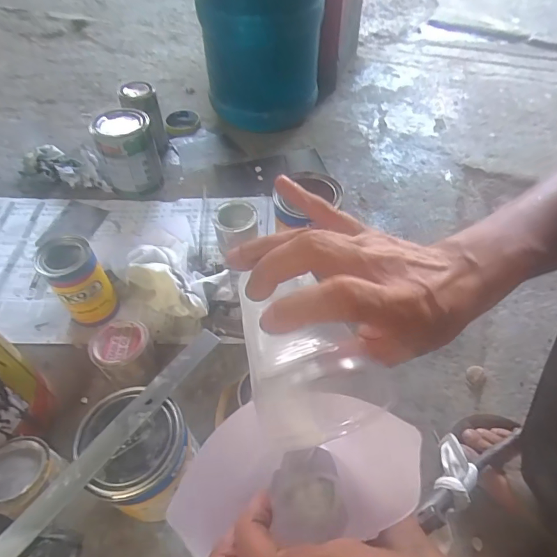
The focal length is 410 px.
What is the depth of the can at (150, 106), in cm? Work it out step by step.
Edges: (120, 86), (168, 146)
Physical size ≈ 16.0 cm
Size in pixels = √((168 - 120)² + (146 - 86)²) = 77 px
Depth = focal length × physical size / size in pixels = 410 × 16.0 / 77 = 85.2 cm
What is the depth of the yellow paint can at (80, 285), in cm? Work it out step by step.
Edges: (52, 238), (102, 323)
Physical size ≈ 14.4 cm
Size in pixels = √((102 - 52)² + (323 - 238)²) = 99 px
Depth = focal length × physical size / size in pixels = 410 × 14.4 / 99 = 59.6 cm
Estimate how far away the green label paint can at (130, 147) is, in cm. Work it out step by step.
Edges: (114, 109), (138, 196)
Physical size ≈ 17.3 cm
Size in pixels = √((138 - 114)² + (196 - 109)²) = 90 px
Depth = focal length × physical size / size in pixels = 410 × 17.3 / 90 = 78.8 cm
